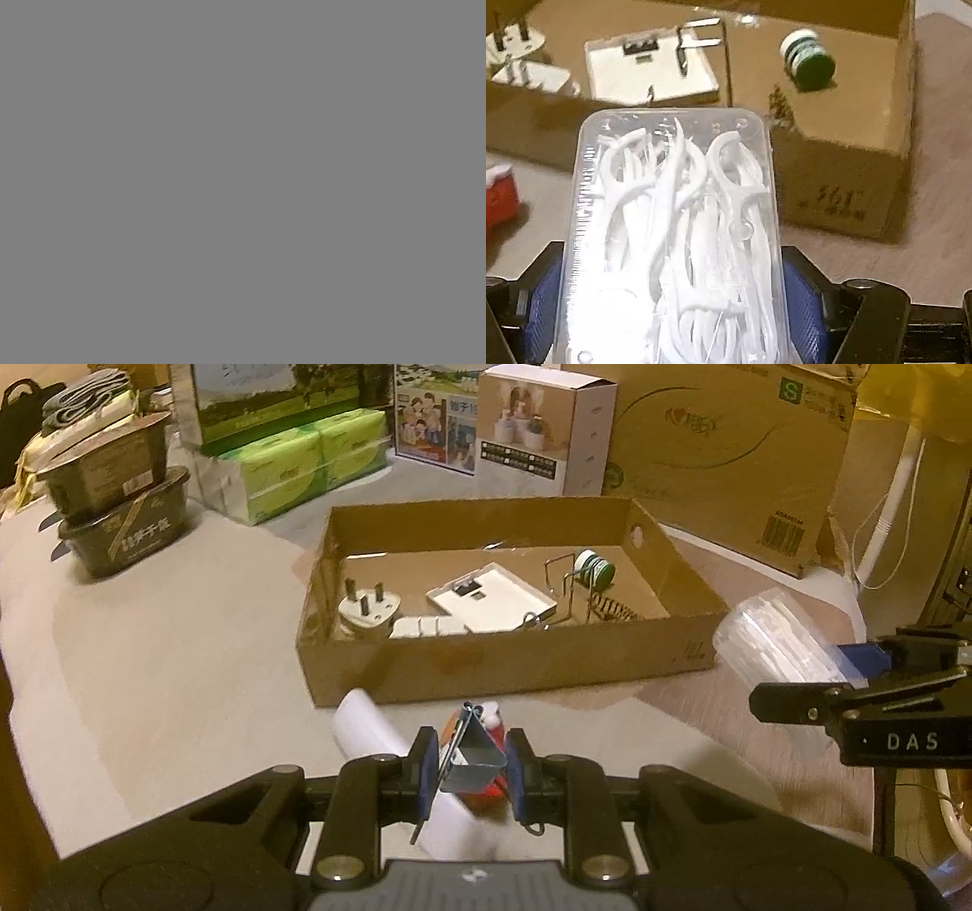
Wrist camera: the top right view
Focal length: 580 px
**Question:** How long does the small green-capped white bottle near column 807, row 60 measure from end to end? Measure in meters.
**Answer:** I'd put the small green-capped white bottle near column 807, row 60 at 0.048 meters.

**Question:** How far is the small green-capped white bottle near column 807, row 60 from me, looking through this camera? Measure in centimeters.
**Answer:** It's 38.7 centimeters away.

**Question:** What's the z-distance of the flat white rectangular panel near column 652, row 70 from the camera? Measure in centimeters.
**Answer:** Roughly 42.6 centimeters from the viewpoint.

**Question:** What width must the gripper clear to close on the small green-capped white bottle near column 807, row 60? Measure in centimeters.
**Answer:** Roughly 3.3 centimeters.

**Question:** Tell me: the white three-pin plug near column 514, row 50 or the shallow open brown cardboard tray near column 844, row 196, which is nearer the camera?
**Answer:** Looks like the shallow open brown cardboard tray.

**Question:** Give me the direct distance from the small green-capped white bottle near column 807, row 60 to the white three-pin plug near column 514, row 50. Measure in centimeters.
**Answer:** About 21.9 centimeters.

